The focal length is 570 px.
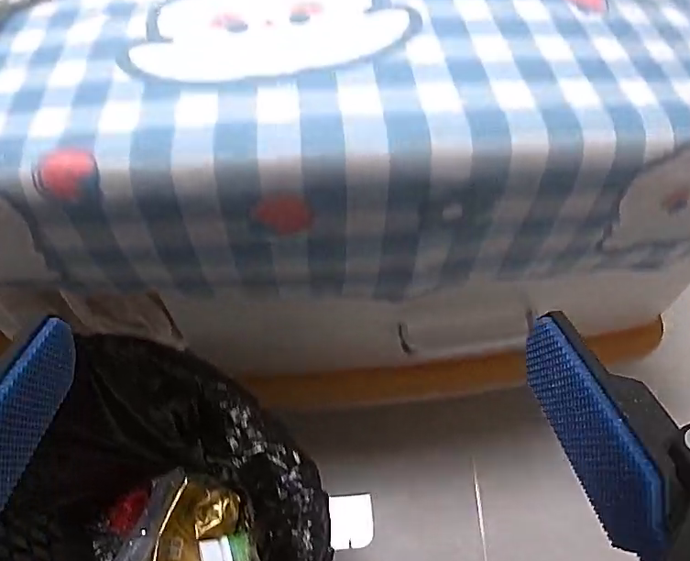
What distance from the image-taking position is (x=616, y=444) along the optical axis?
7.9cm

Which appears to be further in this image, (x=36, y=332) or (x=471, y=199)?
(x=471, y=199)

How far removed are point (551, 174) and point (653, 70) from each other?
81 millimetres

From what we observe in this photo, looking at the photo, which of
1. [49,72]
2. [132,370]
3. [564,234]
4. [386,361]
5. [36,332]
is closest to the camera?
[36,332]

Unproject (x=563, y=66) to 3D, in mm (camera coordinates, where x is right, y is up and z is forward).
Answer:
(92, 85, 210)

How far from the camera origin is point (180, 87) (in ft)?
0.65

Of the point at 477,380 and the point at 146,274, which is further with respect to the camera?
the point at 477,380

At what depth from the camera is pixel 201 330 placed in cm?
37.1

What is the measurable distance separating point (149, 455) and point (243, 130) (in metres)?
0.41

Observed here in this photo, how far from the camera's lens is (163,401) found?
396 mm

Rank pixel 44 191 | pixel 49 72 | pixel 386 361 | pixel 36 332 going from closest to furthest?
pixel 36 332, pixel 44 191, pixel 49 72, pixel 386 361

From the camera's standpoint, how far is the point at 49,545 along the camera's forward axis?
0.43 m

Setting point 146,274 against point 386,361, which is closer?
point 146,274

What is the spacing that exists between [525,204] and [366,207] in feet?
0.21

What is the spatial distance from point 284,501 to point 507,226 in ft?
0.67

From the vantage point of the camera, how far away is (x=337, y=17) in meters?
0.22

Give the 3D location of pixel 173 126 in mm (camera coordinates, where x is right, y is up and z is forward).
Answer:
(-61, 54, 189)

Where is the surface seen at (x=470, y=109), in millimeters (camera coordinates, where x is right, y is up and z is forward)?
(47, 61, 196)

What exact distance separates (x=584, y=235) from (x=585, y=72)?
73 mm

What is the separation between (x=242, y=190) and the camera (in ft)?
0.63

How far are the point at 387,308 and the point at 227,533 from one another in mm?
311

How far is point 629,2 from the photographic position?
0.789ft

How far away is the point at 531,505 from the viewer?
56.0cm
